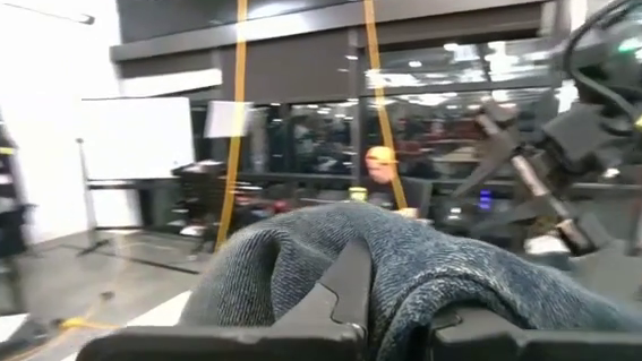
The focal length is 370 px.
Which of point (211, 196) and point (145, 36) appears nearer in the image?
point (211, 196)

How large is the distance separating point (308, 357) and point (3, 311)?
3.84 metres

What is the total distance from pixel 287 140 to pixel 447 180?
1.69m

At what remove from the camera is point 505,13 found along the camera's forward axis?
2940mm

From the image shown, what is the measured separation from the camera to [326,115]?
12.246 feet

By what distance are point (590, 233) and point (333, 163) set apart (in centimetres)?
343.4

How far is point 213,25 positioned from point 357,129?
205.4cm

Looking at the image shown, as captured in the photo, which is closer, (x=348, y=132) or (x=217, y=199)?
(x=217, y=199)

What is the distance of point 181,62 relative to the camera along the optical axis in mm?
4436

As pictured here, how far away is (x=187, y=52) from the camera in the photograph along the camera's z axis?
4.39 m

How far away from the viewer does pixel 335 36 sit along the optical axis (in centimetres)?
359.5

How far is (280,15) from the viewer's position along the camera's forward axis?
12.049ft

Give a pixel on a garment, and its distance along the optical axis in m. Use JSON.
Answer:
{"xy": [400, 285], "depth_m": 0.074}

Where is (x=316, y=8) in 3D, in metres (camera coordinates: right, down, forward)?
(-0.042, -1.629, 3.519)

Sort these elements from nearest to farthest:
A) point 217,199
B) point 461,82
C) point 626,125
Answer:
point 626,125 < point 217,199 < point 461,82

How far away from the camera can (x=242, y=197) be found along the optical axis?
2469mm

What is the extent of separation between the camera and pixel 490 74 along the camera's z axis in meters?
3.29

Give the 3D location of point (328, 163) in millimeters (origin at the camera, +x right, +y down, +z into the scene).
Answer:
(83, -171, 3782)
